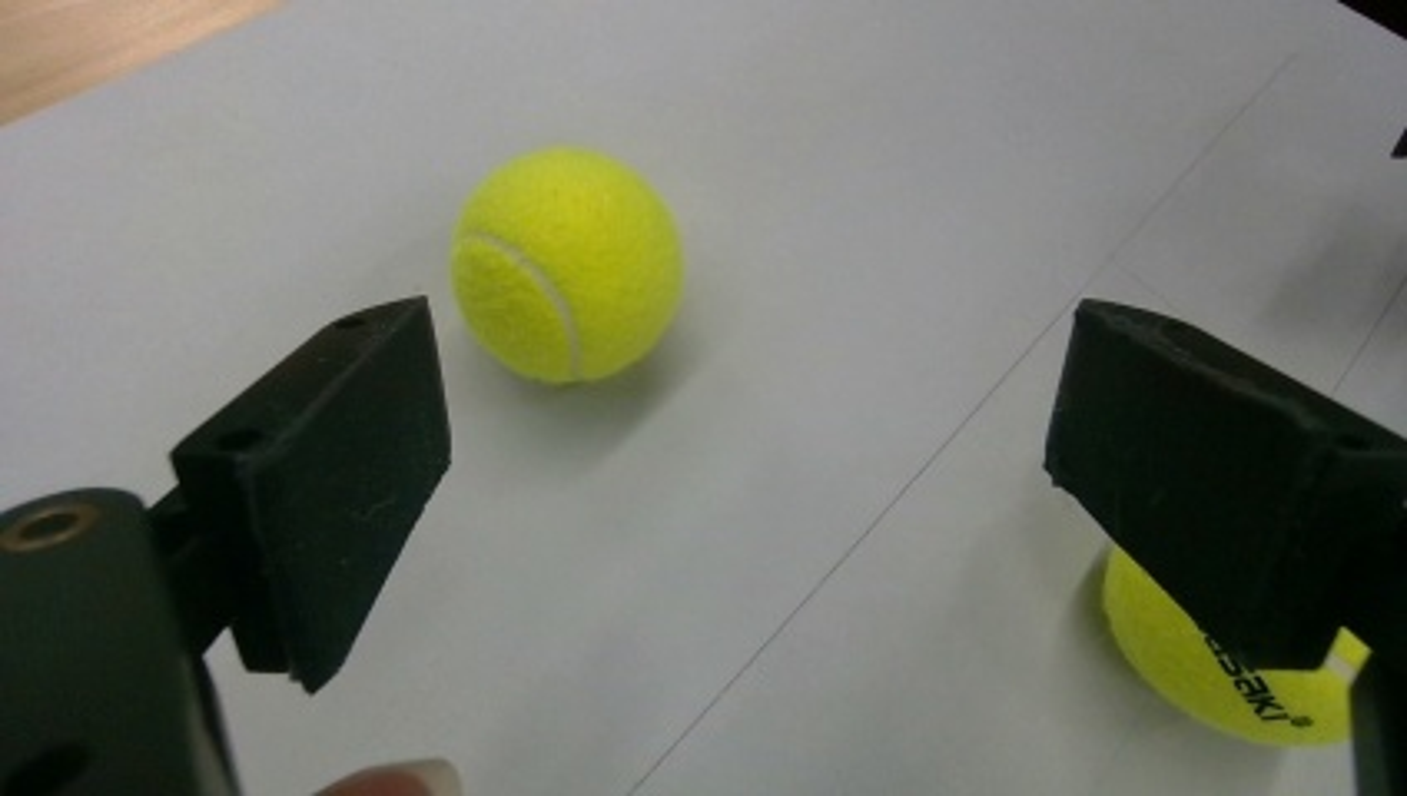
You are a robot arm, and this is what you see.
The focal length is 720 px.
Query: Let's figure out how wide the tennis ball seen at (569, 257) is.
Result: Somewhere near 2.4 inches.
